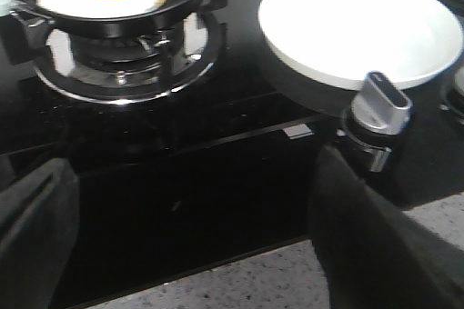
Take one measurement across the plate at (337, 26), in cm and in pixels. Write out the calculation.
Actual span ≈ 17.8 cm
Edges: (262, 30), (462, 30)
Span in pixels = 462 − 262 = 200 px
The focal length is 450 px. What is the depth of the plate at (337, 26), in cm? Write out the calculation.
Distance from the camera = focal length × actual span ÷ span in pixels = 450 × 17.8 ÷ 200 = 40.0 cm
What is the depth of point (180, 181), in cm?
31.5
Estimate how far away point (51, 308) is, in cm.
25.3
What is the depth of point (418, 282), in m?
0.072
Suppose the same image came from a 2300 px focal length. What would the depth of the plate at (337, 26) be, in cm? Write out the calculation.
Distance from the camera = focal length × actual span ÷ span in pixels = 2300 × 17.8 ÷ 200 = 204.7 cm
